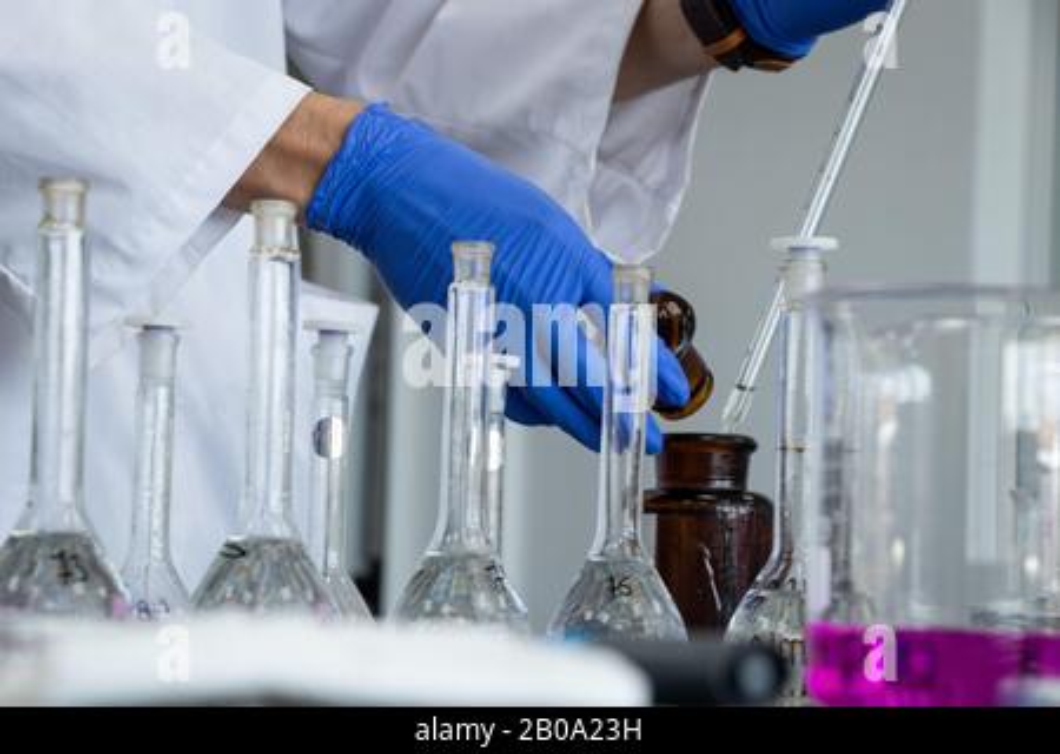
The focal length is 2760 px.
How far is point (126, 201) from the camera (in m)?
1.267
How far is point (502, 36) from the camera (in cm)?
169.1
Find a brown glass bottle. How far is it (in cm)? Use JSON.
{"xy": [707, 524], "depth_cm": 124.4}
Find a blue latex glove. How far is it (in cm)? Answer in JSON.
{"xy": [472, 201], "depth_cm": 136.2}
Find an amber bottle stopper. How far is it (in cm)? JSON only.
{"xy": [684, 349], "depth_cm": 134.2}
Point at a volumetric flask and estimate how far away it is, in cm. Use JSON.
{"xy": [792, 451], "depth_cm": 112.0}
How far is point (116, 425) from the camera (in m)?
1.534
